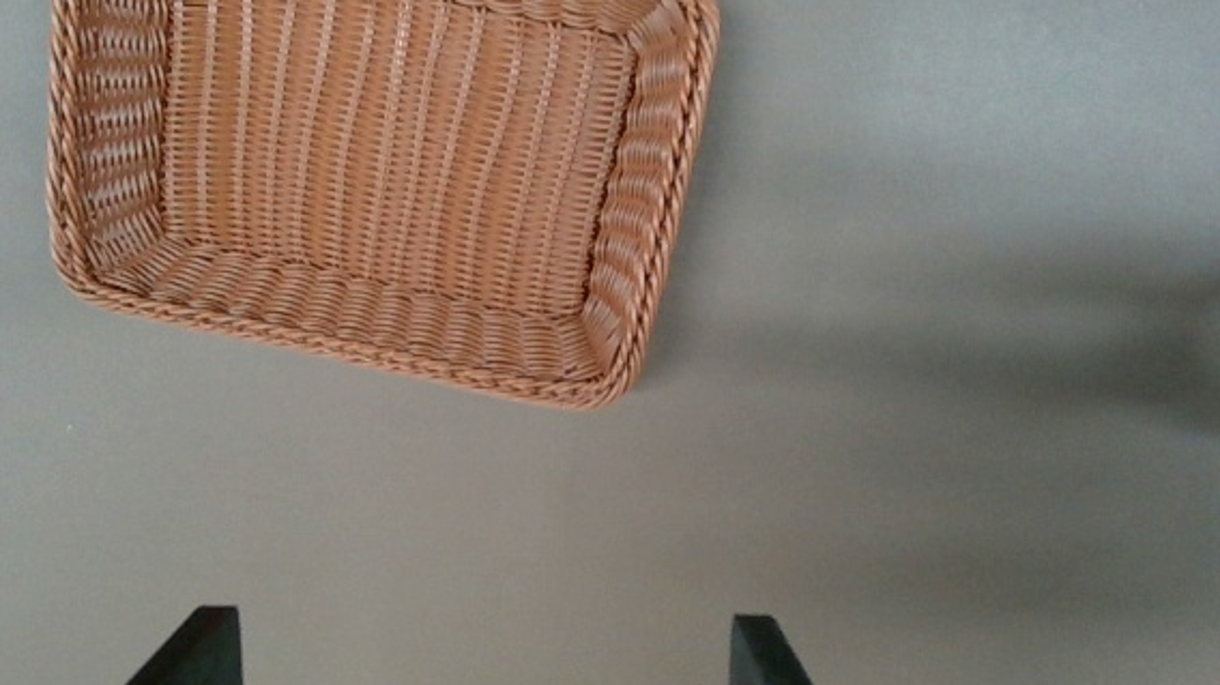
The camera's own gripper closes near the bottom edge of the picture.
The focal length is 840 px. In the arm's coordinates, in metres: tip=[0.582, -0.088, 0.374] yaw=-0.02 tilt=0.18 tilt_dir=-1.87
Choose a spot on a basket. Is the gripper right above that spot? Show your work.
Basket: pixel (372, 121)
Going straight down, the gripper lands at: (550, 291)
Offset right in the picture ≈ -0.105 m
Offset up in the picture ≈ 0.106 m
Picture right, in the arm's axes = (cos(yaw), sin(yaw)) = (cos(-0.02), sin(-0.02)) = (1.000, -0.020)
Picture up, in the arm's axes = (-sin(yaw), cos(yaw)) = (0.020, 1.000)
Move = offset right × picture right + offset up × picture up = -0.105 × (1.000, -0.020) + 0.106 × (0.020, 1.000) = (-0.103, 0.108) m
Goal = tip + move = (0.582, -0.088) + (-0.103, 0.108) = (0.479, 0.020) m
Distance to move = √((-0.103)² + 0.108²) = 0.149 m
Lined up (within 0.02 m)? 0.149 ≥ 0.02, so no
